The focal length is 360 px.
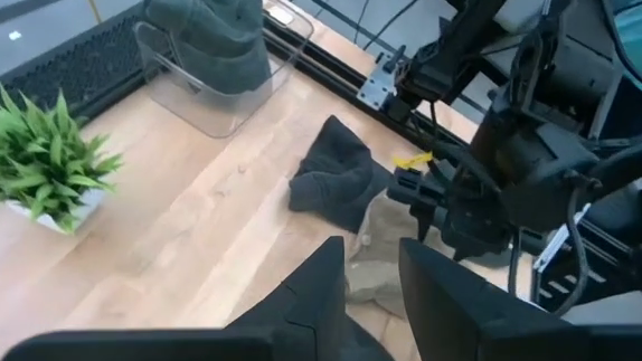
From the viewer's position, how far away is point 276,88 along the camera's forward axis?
0.655m

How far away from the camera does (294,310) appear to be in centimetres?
6.4

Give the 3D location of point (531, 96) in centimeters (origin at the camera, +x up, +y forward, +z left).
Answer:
(7.0, 29.4, -17.6)

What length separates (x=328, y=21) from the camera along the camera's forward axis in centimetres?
232.8

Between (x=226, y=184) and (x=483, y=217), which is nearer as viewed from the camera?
(x=483, y=217)

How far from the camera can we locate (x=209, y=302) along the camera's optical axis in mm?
422

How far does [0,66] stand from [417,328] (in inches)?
73.46

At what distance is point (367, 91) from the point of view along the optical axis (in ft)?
2.326

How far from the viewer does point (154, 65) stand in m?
0.491

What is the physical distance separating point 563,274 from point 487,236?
0.575m

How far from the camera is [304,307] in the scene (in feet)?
0.212

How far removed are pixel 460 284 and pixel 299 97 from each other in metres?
0.620

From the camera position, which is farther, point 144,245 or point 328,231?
point 328,231

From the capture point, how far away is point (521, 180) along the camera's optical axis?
278 mm

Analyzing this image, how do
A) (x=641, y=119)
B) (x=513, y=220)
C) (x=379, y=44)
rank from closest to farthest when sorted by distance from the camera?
(x=513, y=220), (x=641, y=119), (x=379, y=44)

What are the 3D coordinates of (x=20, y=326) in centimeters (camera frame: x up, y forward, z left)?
(-14.0, 35.0, 28.6)

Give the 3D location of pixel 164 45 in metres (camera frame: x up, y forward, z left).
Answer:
(0.181, 0.492, 0.209)

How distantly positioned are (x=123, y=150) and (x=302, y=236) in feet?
0.873

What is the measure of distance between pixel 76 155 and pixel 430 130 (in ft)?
1.929

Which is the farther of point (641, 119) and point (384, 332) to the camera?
point (641, 119)

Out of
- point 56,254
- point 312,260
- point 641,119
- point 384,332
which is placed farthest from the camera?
point 641,119

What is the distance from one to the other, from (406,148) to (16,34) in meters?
1.697

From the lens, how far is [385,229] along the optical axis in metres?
0.518
